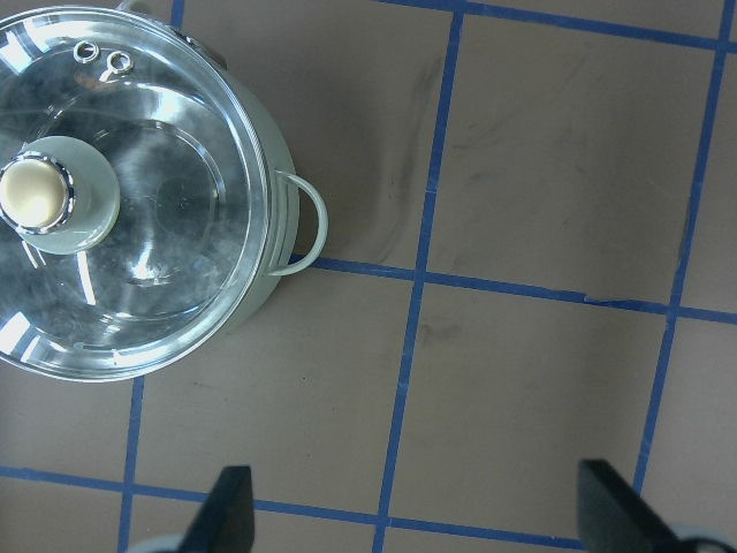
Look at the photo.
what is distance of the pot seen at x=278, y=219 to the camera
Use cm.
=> About 35.8 cm.
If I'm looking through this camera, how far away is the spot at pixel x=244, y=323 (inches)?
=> About 19.1 in.
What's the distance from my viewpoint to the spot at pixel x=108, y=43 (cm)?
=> About 34.8 cm.
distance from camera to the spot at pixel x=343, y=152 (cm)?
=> About 47.2 cm.
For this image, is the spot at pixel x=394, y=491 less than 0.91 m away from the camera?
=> Yes.
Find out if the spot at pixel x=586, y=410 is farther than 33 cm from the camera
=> Yes.
